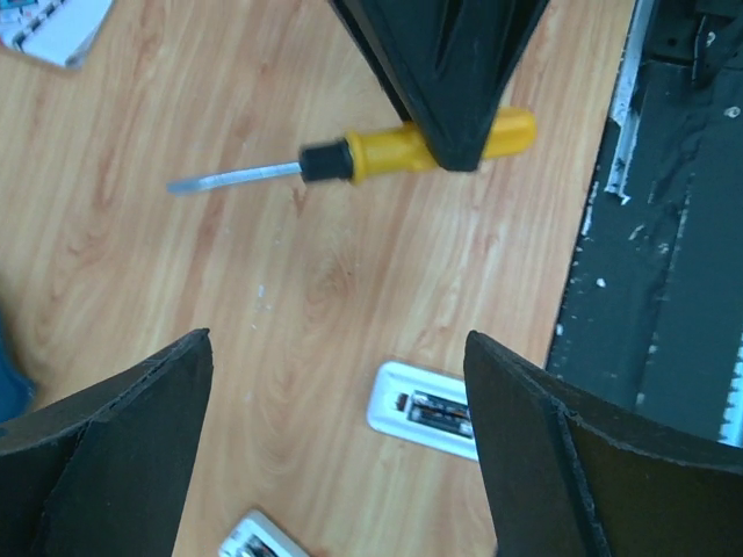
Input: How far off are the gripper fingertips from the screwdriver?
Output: 61 millimetres
